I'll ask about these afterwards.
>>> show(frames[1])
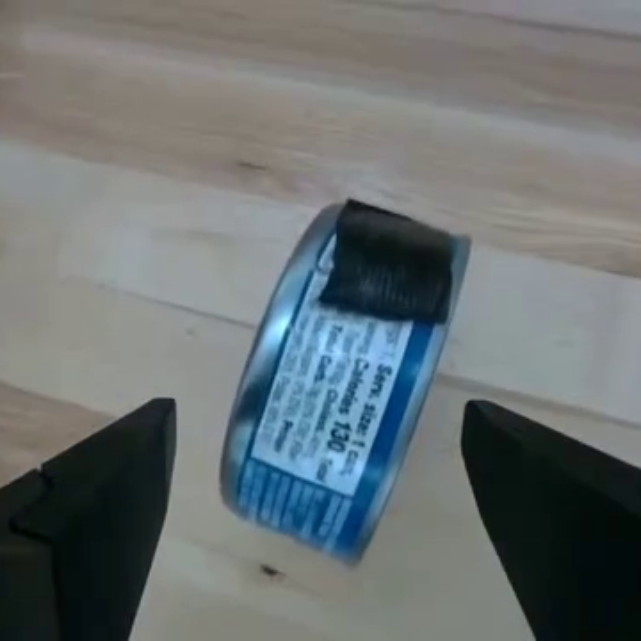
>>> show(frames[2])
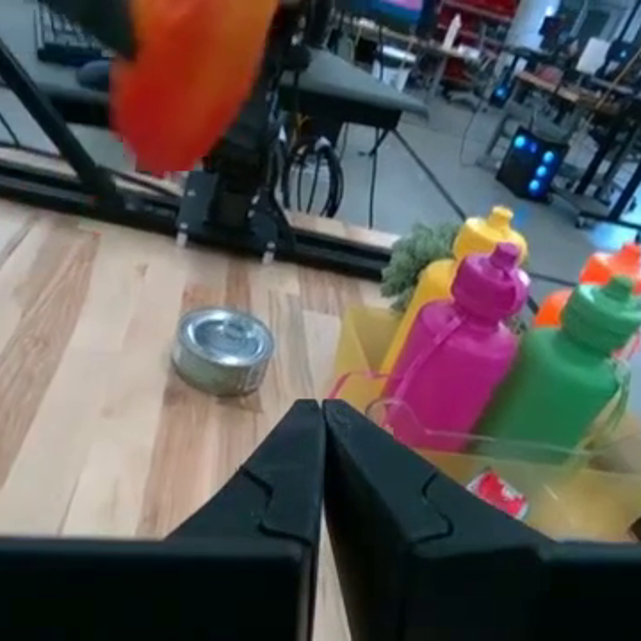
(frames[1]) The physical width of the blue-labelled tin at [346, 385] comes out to three centimetres.
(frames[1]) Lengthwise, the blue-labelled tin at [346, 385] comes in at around seven centimetres.
